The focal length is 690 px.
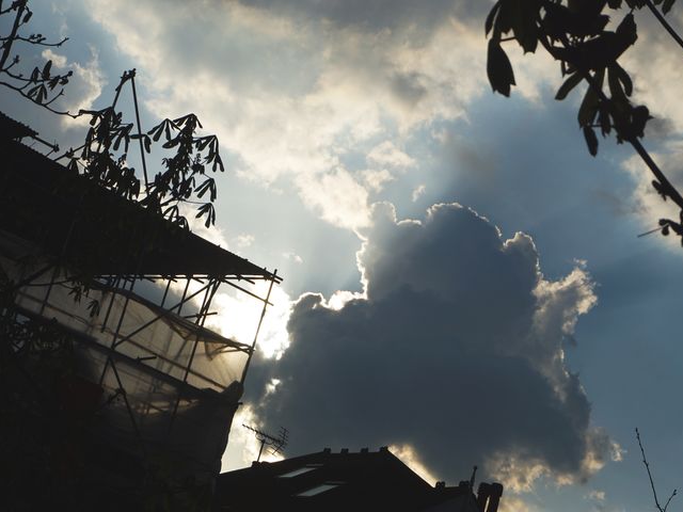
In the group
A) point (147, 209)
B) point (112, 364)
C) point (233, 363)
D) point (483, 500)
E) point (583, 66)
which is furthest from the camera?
point (483, 500)

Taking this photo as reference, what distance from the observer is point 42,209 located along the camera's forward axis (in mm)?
5514

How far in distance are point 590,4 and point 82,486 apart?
14.1 ft

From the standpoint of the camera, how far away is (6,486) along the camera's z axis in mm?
4011

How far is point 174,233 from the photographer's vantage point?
17.4 feet

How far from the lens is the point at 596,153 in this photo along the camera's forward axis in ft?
6.78

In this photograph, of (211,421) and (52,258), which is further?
(211,421)

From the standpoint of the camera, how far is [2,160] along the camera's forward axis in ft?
35.0

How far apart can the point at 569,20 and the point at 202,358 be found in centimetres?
1574

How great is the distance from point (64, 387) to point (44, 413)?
21.0 inches

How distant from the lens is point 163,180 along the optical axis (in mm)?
5233

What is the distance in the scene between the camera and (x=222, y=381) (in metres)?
17.1

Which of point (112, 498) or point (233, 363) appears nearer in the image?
point (112, 498)

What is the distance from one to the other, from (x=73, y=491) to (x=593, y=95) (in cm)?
411

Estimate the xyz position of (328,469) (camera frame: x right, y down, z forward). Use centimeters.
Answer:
(-54, 872, 2832)

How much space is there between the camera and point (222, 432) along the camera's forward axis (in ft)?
53.3

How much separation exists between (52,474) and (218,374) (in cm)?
1307

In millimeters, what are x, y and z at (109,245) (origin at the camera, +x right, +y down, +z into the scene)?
(-1751, -76, 5257)

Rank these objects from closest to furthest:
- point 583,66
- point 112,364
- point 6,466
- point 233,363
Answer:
point 583,66, point 6,466, point 112,364, point 233,363

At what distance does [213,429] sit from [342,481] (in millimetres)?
11353

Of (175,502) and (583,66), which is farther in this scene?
(175,502)

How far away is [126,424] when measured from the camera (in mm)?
14776

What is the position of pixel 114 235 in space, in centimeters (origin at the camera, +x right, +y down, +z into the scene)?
(-171, -16, 524)
